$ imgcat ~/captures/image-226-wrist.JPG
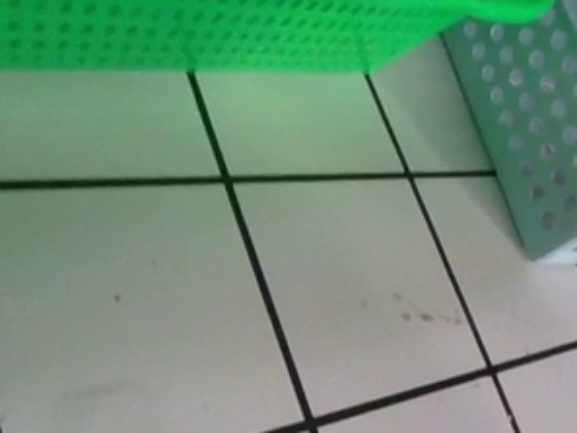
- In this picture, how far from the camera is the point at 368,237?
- approximately 13 inches
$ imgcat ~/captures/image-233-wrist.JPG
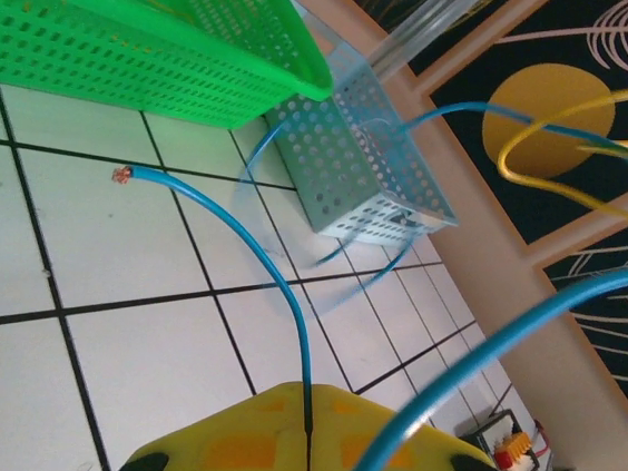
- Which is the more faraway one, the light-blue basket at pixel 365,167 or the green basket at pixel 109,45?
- the light-blue basket
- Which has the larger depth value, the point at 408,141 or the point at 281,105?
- the point at 408,141
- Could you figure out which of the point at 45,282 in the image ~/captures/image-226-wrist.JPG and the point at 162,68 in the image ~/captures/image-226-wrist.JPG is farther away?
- the point at 162,68 in the image ~/captures/image-226-wrist.JPG
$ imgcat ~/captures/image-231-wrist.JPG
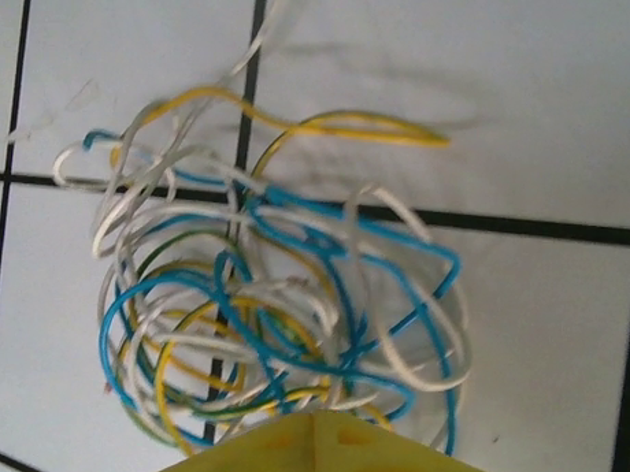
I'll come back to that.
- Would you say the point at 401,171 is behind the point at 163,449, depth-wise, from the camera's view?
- no
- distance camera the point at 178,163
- approximately 6 inches
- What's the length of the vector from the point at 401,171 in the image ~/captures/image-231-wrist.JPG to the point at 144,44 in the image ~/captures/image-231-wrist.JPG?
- approximately 4 inches
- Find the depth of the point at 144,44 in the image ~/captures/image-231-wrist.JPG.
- approximately 7 inches
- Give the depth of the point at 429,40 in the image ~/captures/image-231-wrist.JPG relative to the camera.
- approximately 5 inches
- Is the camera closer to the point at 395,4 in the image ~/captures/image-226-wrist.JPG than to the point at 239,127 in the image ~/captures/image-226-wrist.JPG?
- yes
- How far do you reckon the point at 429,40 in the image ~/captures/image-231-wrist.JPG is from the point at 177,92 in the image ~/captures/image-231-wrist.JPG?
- approximately 3 inches
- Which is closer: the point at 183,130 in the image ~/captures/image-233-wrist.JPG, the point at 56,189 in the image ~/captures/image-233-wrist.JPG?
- the point at 56,189 in the image ~/captures/image-233-wrist.JPG
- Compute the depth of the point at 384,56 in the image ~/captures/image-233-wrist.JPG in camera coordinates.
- approximately 32 inches
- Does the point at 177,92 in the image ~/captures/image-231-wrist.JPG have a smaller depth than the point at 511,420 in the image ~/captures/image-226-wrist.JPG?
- yes
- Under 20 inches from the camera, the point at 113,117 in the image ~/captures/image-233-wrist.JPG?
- yes
